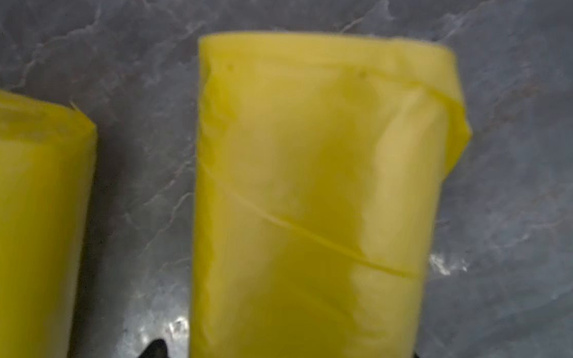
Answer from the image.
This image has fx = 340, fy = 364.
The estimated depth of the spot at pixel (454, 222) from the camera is 10.2 cm.
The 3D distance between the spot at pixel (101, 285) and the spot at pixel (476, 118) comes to 12.1 cm.
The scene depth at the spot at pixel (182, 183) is 10.1 cm.
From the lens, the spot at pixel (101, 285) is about 10.7 cm away.
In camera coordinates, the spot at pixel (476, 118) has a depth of 9.6 cm.
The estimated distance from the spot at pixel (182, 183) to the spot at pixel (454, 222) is 8.0 cm.
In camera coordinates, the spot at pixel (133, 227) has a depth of 10.3 cm.
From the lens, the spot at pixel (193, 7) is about 9.1 cm away.
